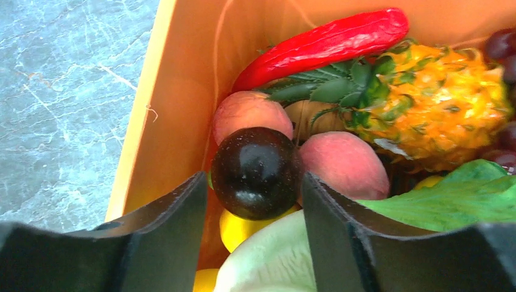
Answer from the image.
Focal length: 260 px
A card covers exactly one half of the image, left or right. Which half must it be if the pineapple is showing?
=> left
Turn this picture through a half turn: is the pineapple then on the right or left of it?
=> left
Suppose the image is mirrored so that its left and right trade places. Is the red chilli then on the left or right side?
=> left
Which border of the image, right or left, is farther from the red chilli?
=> left
